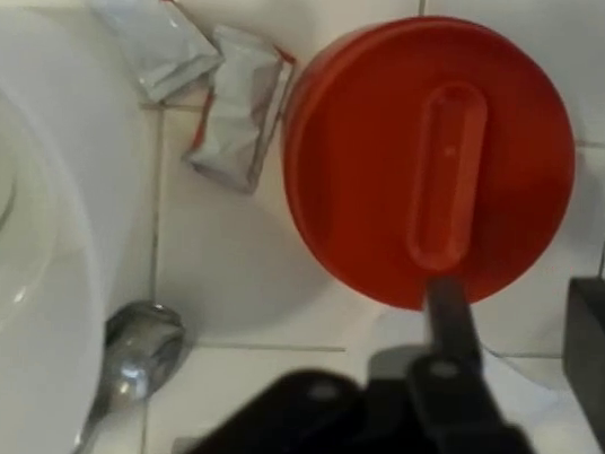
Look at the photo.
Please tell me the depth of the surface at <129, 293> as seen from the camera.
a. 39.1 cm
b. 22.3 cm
a
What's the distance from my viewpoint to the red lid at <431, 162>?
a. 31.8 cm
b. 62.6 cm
a
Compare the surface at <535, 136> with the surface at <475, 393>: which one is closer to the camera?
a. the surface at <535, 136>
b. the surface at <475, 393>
b
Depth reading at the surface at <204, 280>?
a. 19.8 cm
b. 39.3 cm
b
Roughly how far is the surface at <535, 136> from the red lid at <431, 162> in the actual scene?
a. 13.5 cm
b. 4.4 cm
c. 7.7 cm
b
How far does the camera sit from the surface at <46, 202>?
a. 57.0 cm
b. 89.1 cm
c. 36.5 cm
c
